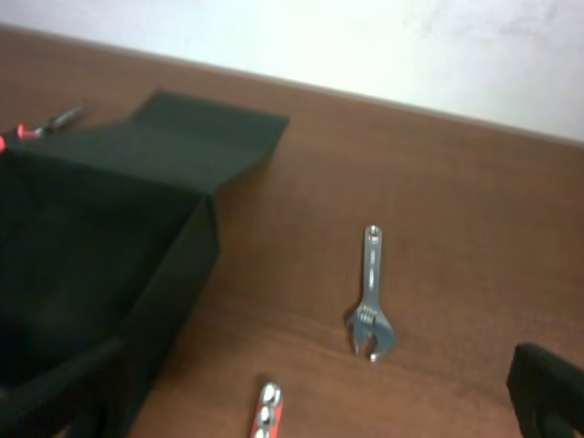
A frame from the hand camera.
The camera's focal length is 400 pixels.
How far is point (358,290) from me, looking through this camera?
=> About 14.7 inches.
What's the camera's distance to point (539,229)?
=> Its depth is about 17.0 inches.
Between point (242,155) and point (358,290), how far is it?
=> Somewhere around 8.4 inches.
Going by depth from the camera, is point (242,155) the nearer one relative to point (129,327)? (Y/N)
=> N.
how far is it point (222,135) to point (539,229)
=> Looks like 15.9 inches.
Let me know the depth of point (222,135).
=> Point (222,135) sits about 20.6 inches away.
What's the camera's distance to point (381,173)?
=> 19.1 inches, roughly.
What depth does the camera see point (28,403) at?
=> Its depth is about 2.6 inches.
